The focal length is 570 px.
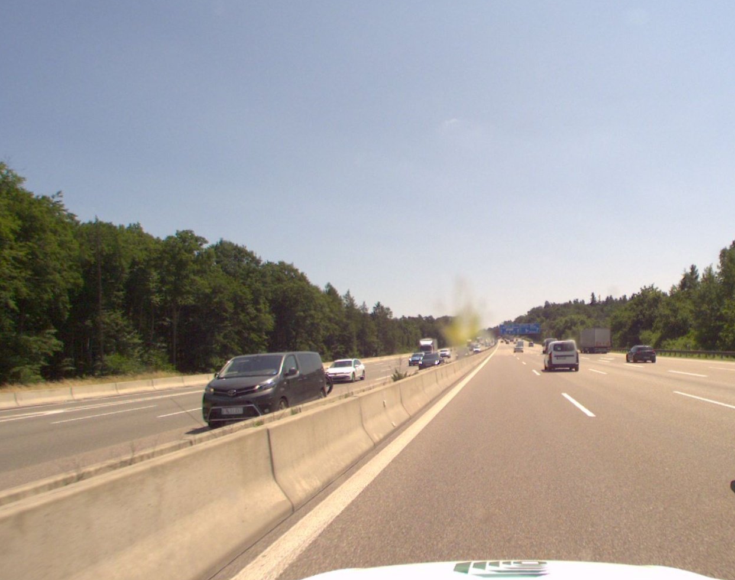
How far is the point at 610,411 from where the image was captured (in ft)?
39.6

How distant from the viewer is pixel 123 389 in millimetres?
42096

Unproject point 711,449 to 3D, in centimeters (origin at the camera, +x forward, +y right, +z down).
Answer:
(713, 486, 220)

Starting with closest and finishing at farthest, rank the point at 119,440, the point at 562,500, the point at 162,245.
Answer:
the point at 562,500 < the point at 119,440 < the point at 162,245

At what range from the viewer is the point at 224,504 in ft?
15.4

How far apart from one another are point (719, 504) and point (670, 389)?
13.7 metres

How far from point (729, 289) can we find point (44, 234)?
76864 mm

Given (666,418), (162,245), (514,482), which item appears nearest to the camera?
(514,482)

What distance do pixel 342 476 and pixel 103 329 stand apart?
89985 mm

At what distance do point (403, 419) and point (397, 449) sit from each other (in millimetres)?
3035

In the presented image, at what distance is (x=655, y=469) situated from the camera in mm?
6217

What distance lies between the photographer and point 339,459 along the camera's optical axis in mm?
7240

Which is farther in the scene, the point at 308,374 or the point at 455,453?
the point at 308,374

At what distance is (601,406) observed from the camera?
13.0 metres

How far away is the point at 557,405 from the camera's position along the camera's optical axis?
13.7 metres

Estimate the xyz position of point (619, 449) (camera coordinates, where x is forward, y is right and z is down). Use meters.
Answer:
(7.53, 3.64, 2.26)

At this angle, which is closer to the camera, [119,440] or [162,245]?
[119,440]

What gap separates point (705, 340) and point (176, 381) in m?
55.6

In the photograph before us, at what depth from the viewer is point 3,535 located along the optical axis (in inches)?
115

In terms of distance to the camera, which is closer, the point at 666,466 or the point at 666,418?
the point at 666,466

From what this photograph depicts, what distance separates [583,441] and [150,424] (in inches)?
560

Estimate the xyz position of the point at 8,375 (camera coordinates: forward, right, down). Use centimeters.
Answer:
(6952, -3619, 936)

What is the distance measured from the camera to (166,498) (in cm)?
400
